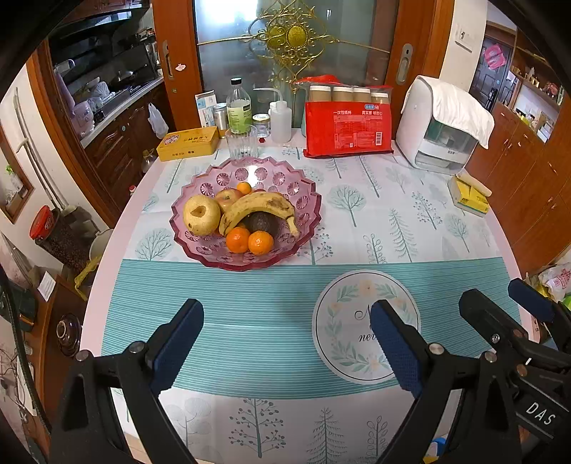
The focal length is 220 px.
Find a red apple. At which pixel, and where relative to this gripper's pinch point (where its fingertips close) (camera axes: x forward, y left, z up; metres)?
(228, 198), offset (0.273, 0.106, 0.117)

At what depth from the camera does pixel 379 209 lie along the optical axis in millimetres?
476

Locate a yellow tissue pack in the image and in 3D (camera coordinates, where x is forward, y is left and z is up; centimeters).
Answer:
(469, 196), at (45.8, -53.4, 13.0)

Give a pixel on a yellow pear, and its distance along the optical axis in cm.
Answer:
(201,215), 35.4 cm

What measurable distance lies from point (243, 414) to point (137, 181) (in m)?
1.693

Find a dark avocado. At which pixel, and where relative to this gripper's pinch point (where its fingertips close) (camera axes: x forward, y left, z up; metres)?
(262,221), offset (0.241, 0.037, 0.069)

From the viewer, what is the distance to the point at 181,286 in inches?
14.22

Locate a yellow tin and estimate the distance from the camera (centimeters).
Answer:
[188,143], 54.5 centimeters

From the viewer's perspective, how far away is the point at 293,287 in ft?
1.209

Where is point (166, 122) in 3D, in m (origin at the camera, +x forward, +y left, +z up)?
(1.545, 1.053, 1.069)

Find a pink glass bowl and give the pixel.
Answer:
(303,199)

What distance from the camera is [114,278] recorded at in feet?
1.179

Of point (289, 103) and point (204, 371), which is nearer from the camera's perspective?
point (204, 371)

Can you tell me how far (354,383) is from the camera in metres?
0.277

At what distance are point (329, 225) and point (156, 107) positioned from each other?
1.894 metres

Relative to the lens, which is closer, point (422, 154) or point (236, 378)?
point (236, 378)

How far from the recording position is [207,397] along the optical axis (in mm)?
258

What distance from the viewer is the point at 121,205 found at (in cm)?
118.6

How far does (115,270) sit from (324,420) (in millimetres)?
491

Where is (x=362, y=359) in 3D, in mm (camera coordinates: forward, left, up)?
(299, -124, -187)

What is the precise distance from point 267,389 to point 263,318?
11.7 centimetres

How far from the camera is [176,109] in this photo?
2.020 feet

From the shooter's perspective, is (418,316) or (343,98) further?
(343,98)
